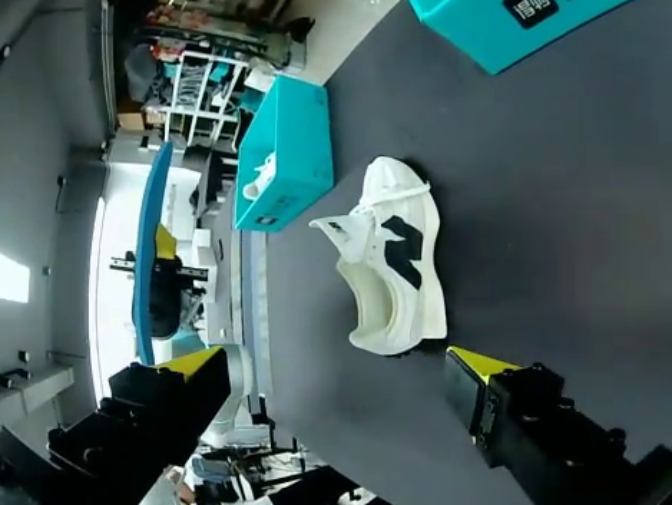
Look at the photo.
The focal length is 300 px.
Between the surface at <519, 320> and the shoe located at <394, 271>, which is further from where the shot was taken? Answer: The shoe located at <394, 271>.
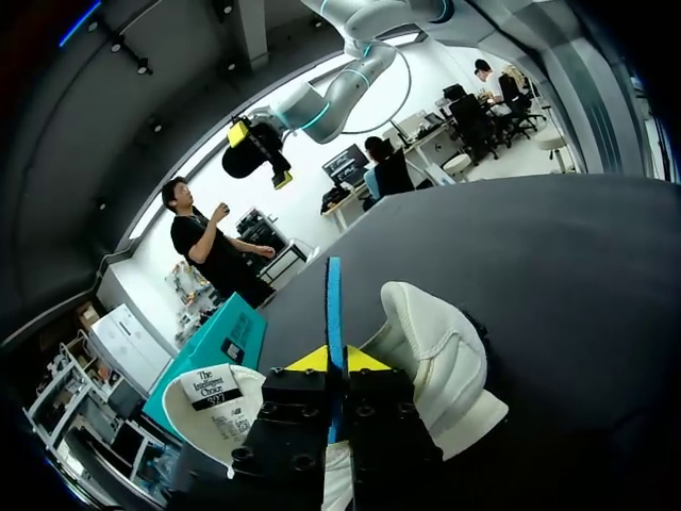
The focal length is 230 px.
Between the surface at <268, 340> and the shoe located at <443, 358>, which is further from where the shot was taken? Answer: The surface at <268, 340>.
